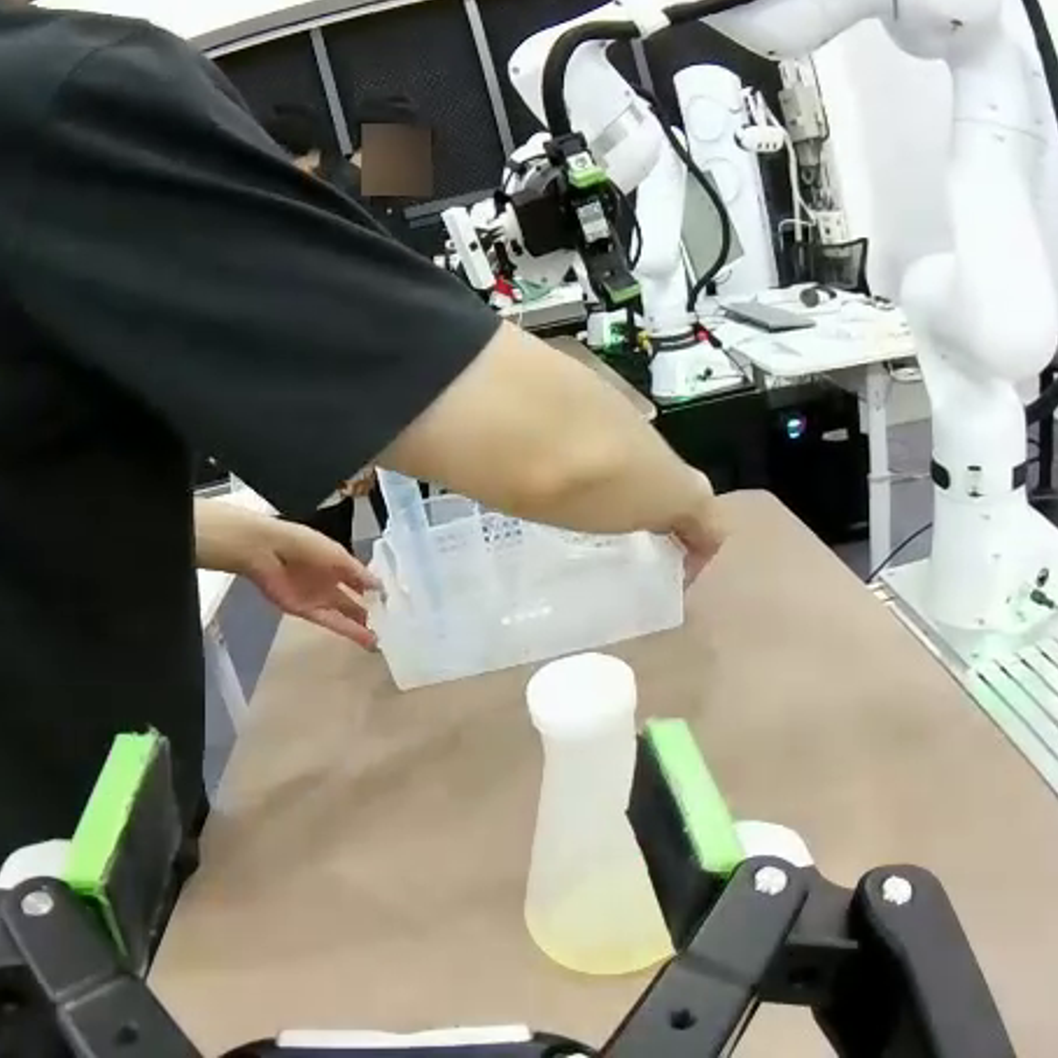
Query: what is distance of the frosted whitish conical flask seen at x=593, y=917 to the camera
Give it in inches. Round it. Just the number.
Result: 16
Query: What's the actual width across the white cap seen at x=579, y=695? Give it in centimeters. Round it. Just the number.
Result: 5
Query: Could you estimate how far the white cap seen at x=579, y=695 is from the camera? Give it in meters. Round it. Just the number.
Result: 0.38
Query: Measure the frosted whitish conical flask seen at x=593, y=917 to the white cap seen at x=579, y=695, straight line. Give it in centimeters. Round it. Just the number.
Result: 14
